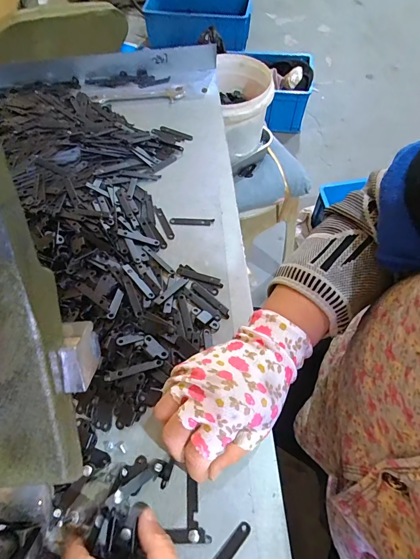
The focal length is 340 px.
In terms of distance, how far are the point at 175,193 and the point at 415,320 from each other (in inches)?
11.97

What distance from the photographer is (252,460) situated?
0.289 metres

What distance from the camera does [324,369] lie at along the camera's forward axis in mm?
437

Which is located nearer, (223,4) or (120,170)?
(120,170)

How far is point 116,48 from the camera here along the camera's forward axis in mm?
1392

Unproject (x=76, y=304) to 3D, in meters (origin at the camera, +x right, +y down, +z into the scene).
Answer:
(-0.138, 0.026, 0.343)

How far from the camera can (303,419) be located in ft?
1.417

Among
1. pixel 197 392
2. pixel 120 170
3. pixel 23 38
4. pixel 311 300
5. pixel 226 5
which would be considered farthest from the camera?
pixel 226 5

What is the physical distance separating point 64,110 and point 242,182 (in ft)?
1.372

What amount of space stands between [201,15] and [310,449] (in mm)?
2209

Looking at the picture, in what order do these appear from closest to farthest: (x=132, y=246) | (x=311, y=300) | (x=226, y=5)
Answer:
(x=311, y=300), (x=132, y=246), (x=226, y=5)

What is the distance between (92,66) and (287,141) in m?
1.247

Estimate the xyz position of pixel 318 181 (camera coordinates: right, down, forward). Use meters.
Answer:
(0.511, -0.462, 1.603)

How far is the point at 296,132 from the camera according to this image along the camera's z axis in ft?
5.364

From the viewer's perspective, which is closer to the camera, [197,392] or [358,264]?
[197,392]

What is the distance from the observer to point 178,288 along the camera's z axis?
0.359m

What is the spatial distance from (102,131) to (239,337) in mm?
355

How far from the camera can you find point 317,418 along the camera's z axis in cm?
41.0

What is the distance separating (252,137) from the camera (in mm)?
726

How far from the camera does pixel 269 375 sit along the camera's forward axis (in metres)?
0.269

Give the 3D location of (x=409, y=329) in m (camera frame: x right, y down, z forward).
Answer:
(0.141, 0.035, 0.244)

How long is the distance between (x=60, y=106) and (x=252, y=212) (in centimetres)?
48.1
